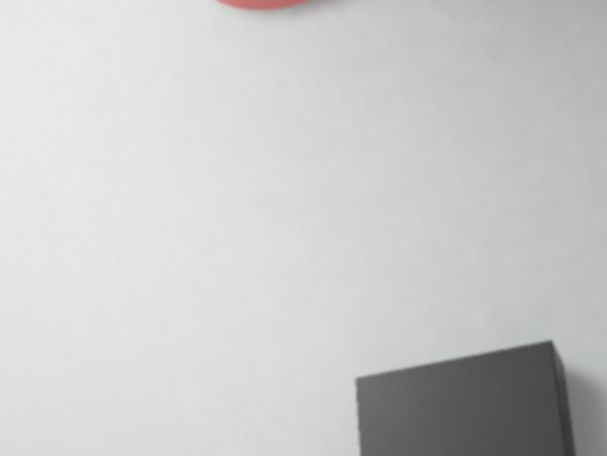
point-to-point distance the surface at (170,370)–the surface at (392,106): 19.3 cm
the surface at (104,8) camera range: 109.5 cm
point-to-point distance the surface at (414,434)–the surface at (104,8): 38.4 cm
the surface at (170,370) depth (from camera): 95.2 cm
point-to-point distance the surface at (587,113)–the surface at (120,425): 30.3 cm
the surface at (392,106) to the surface at (414,434) depth separation: 13.7 cm
distance from camera to the surface at (451,204): 94.4 cm
the surface at (120,425) depth estimate: 94.6 cm
